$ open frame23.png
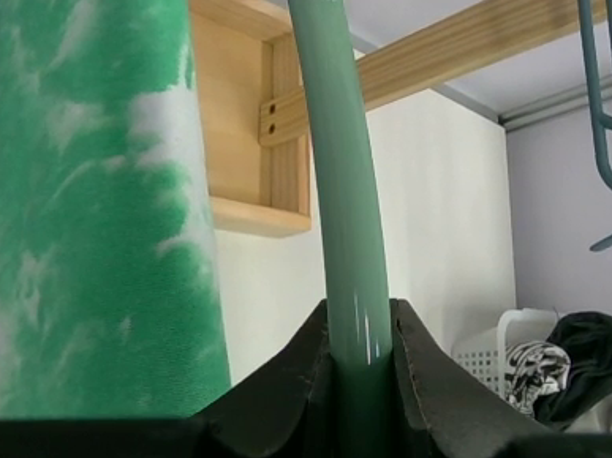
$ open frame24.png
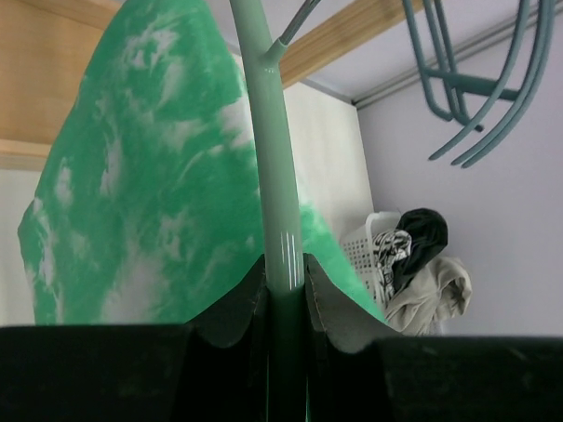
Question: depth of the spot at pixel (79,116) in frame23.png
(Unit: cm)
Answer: 19.0 centimeters.

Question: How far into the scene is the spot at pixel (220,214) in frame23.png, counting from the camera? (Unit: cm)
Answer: 56.5 centimeters.

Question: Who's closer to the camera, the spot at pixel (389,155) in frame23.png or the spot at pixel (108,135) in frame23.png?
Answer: The spot at pixel (108,135) in frame23.png.

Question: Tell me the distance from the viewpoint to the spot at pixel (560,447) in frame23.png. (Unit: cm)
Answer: 3.2 centimeters.

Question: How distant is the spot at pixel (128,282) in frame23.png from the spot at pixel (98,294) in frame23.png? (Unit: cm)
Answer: 1.0 centimeters.

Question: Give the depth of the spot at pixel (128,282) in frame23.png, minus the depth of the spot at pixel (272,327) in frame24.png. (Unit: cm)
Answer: 6.9 centimeters.

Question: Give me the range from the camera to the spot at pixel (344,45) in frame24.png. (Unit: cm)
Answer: 42.9 centimeters.

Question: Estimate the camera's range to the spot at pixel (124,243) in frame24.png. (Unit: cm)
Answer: 17.9 centimeters.

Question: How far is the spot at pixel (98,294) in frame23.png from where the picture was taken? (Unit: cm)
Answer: 17.4 centimeters.

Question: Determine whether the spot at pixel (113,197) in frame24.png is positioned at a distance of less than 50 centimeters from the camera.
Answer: Yep.

